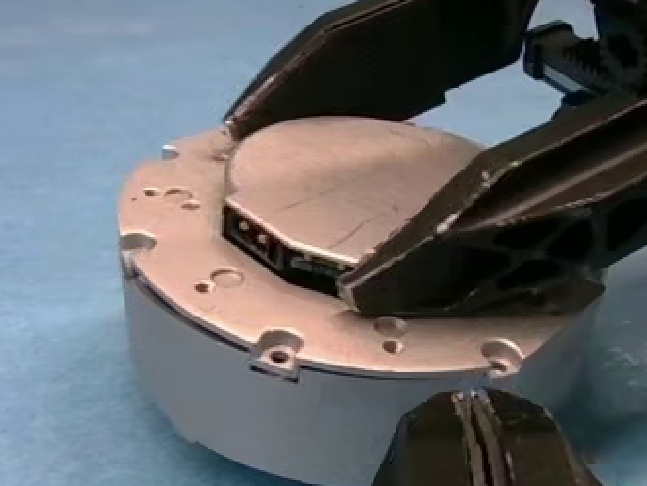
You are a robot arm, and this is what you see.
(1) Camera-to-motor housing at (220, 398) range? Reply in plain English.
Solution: The camera is 125 millimeters from the motor housing at (220, 398).
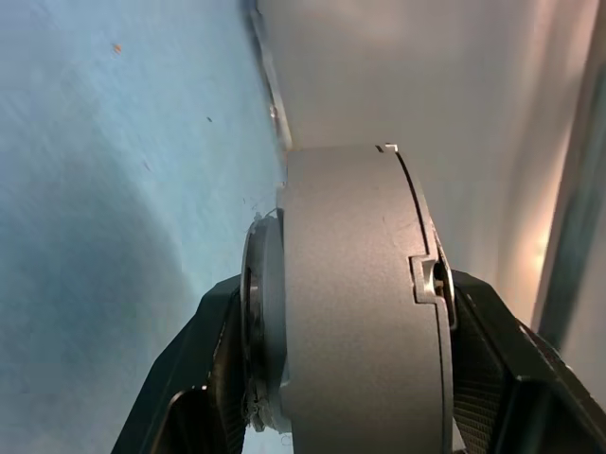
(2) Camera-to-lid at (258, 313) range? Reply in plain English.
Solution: The camera is 78 millimeters from the lid at (258, 313).
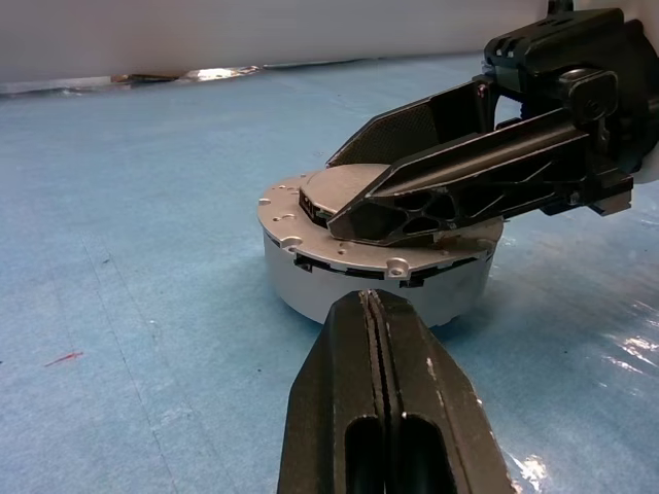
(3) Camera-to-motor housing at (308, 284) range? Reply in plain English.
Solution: The camera is 131 millimeters from the motor housing at (308, 284).
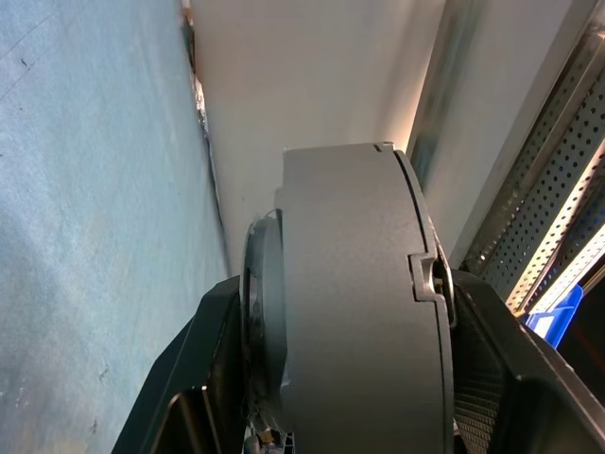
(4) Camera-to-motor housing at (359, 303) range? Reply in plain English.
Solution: The camera is 67 millimeters from the motor housing at (359, 303).
